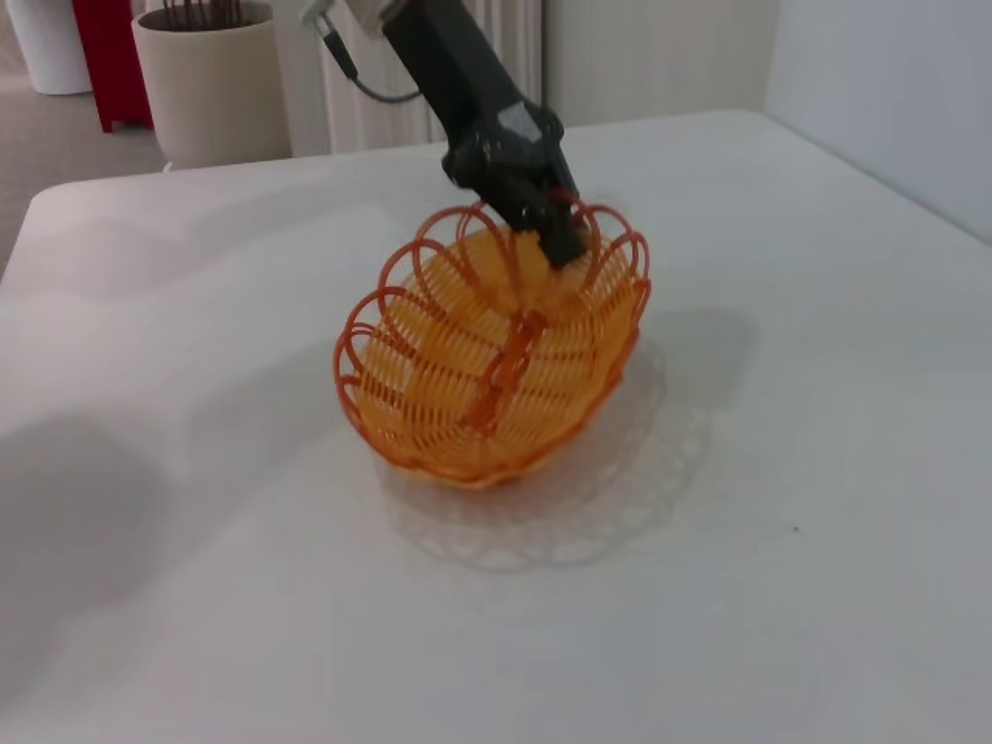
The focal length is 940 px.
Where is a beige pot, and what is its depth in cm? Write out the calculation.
Pixel: (210, 78)
Edge pixels: (145, 88), (279, 72)
Size in the image = √((279 - 145)² + (88 - 72)²) = 135 px
True size ≈ 29.7 cm
Depth = focal length × true size / size in the image = 940 × 29.7 / 135 = 206.8 cm
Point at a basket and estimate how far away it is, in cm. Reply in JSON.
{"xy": [498, 358], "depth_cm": 43.8}
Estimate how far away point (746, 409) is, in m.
0.44
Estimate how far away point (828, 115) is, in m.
0.74
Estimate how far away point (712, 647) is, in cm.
32.4
